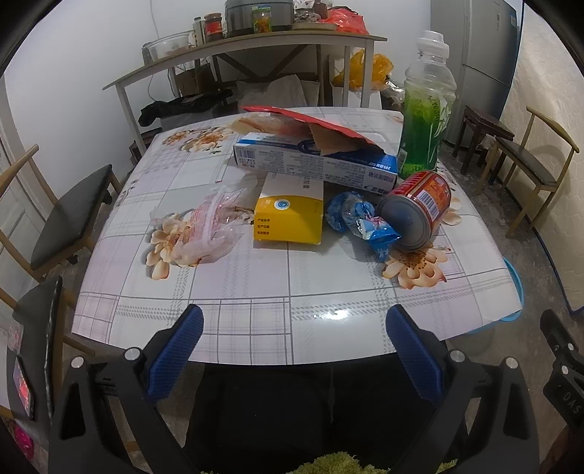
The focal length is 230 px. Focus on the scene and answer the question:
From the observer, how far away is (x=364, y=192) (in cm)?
27.6

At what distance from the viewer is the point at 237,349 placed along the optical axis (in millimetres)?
170

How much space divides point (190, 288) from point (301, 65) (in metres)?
1.719

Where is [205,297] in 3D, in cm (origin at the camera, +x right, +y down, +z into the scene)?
(-8.3, 5.8, 20.2)

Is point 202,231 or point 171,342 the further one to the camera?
point 202,231

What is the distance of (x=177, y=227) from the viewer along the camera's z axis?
266 millimetres

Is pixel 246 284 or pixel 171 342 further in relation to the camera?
pixel 246 284

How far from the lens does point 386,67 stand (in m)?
1.269

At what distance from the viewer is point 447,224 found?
0.244 meters

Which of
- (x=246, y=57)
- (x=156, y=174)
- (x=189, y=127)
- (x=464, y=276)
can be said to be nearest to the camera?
(x=464, y=276)

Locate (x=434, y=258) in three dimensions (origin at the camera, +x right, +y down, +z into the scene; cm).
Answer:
(15.6, 2.2, 21.3)

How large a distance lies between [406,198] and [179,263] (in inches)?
9.73

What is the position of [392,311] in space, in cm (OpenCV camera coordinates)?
(4.9, 3.6, 9.8)

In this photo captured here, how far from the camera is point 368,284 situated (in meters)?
0.200

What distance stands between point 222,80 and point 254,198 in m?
1.868

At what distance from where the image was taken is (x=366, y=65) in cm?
63.6

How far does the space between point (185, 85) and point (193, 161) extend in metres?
1.378

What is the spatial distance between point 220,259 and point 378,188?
192 mm

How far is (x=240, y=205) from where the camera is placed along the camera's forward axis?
0.283m

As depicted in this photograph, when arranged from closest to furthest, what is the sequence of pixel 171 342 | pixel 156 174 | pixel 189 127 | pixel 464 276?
pixel 171 342 → pixel 464 276 → pixel 156 174 → pixel 189 127

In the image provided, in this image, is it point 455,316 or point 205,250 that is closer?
point 455,316

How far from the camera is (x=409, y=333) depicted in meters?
0.080

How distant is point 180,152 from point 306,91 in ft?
3.582
